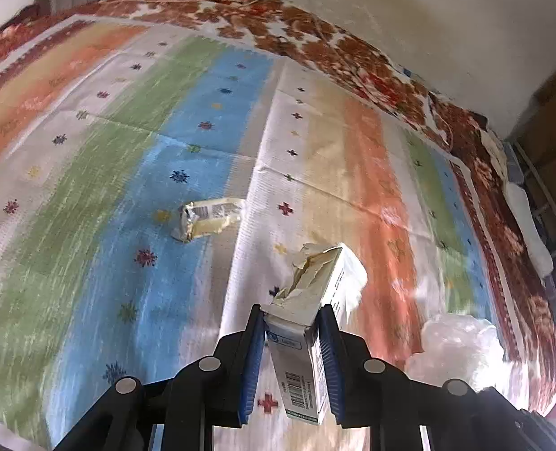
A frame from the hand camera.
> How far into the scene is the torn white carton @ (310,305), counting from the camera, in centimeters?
Roughly 11.7 cm.
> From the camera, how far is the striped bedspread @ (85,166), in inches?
About 10.9 in.
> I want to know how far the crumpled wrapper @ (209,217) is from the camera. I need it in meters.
I'd say 0.286 m.
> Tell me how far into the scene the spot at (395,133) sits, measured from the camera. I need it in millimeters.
It's about 665 mm away.
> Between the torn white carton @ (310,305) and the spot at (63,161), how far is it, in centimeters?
Somewhere around 34.6 cm.
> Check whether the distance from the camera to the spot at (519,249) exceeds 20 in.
yep
